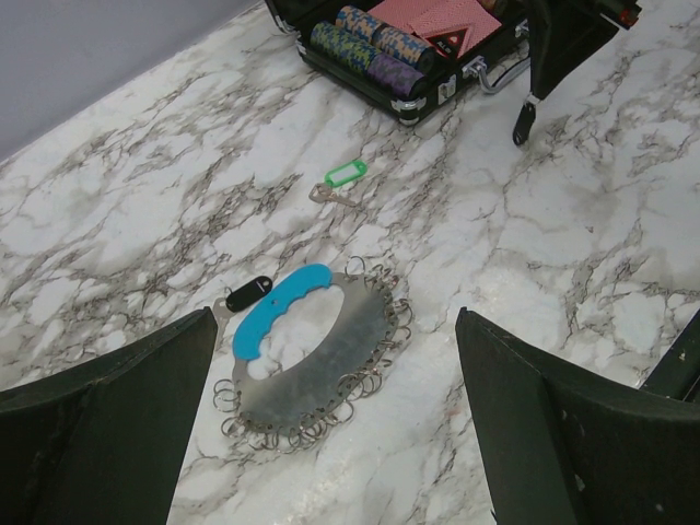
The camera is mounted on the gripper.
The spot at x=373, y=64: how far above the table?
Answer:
44 mm
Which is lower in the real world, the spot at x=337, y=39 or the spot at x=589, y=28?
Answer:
the spot at x=337, y=39
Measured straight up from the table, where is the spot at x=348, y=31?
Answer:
36 mm
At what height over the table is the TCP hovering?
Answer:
224 mm
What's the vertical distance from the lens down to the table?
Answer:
362 mm
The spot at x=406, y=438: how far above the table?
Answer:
0 mm
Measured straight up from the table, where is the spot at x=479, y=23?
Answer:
29 mm
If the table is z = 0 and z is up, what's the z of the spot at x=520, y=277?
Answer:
0 mm
